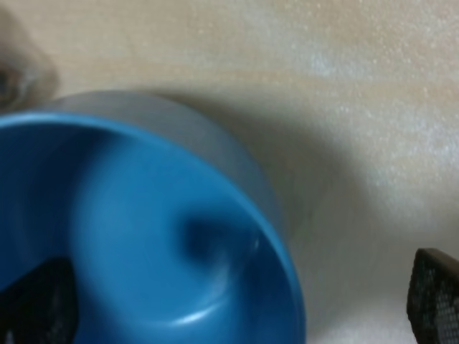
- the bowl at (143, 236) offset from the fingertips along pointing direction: 4.8 cm
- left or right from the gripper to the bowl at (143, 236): Left
